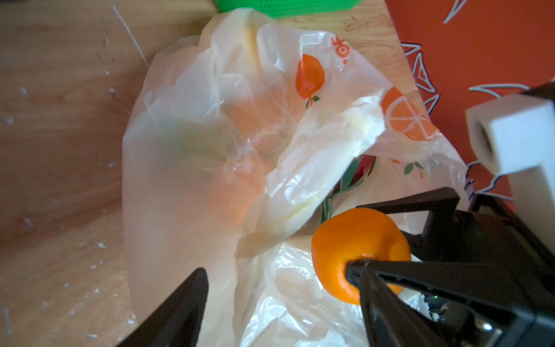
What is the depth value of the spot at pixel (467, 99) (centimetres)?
The spot at pixel (467, 99) sits 48.8 centimetres from the camera.
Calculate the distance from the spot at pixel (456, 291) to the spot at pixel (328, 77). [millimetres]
The segment joining the spot at pixel (456, 291) and the spot at pixel (328, 77) has a length of 171 millimetres.
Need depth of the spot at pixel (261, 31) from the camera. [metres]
Seen from the camera, the spot at pixel (261, 31) lies at a depth of 0.192 metres.
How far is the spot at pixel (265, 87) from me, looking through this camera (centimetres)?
The spot at pixel (265, 87) appears at a camera distance of 19.2 centimetres.
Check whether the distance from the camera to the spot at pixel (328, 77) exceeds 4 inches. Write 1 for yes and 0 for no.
1
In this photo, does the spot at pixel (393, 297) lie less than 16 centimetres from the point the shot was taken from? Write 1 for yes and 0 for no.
1
